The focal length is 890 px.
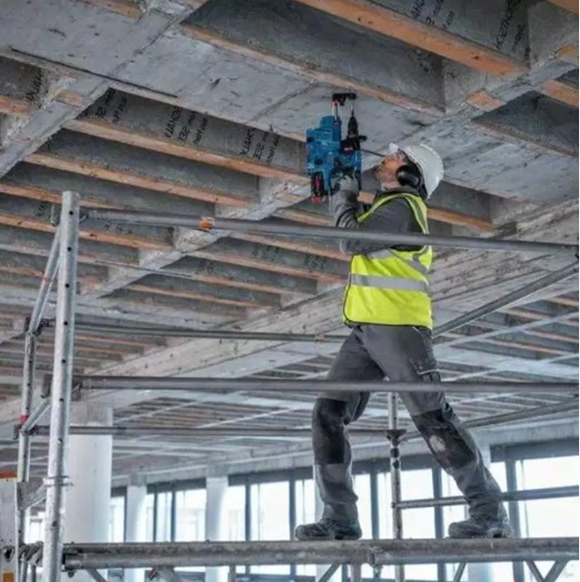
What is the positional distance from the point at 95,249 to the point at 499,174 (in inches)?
95.1

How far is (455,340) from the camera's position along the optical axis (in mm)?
7051

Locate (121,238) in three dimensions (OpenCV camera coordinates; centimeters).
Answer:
(-95, -30, 502)

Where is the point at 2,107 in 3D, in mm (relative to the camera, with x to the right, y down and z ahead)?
(-1123, -718, 3479)

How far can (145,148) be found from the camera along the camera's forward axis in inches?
161

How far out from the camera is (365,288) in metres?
3.27

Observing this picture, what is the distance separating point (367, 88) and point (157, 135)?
97 cm

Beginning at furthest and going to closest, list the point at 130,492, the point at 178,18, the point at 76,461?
the point at 130,492
the point at 76,461
the point at 178,18

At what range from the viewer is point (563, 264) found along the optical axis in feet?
16.7

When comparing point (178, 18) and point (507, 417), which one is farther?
point (507, 417)

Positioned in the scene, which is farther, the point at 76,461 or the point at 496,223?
the point at 76,461

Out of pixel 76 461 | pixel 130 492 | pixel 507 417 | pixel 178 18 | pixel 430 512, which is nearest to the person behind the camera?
pixel 178 18

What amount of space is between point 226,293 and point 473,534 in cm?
336

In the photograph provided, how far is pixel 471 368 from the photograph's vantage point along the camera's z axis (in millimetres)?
8562

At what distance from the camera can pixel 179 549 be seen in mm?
2553

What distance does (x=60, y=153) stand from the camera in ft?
13.3

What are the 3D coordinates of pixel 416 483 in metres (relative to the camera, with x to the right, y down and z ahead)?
(2.07, 3.14, 14.56)

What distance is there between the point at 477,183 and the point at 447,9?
57.3 inches

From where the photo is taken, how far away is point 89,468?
8.10 meters

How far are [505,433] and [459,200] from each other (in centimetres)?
835

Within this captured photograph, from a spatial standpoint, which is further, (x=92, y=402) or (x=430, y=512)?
(x=430, y=512)

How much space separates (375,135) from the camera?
384 centimetres

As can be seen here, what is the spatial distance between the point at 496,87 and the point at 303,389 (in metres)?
1.44
